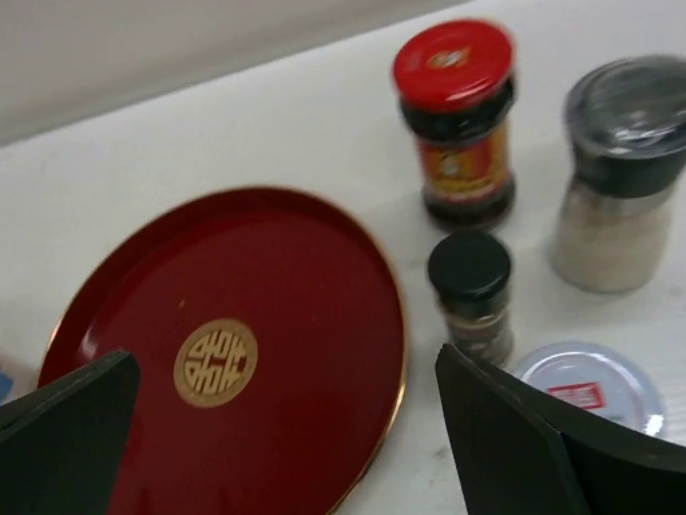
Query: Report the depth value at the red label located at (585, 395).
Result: 22.2 centimetres
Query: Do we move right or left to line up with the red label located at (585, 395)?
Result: right
